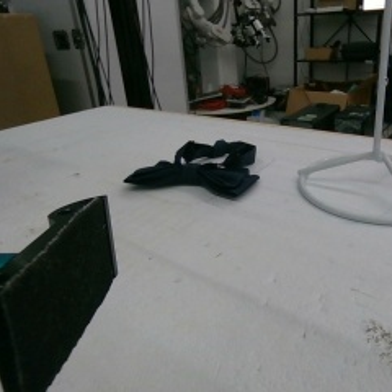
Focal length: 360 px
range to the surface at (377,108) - 26 cm
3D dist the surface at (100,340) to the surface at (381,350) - 13 cm
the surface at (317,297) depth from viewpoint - 18 cm
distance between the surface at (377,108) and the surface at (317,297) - 16 cm
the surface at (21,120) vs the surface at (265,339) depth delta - 179 cm
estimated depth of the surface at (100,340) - 18 cm
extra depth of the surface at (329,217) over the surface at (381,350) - 10 cm
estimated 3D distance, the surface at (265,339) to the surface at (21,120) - 206 cm
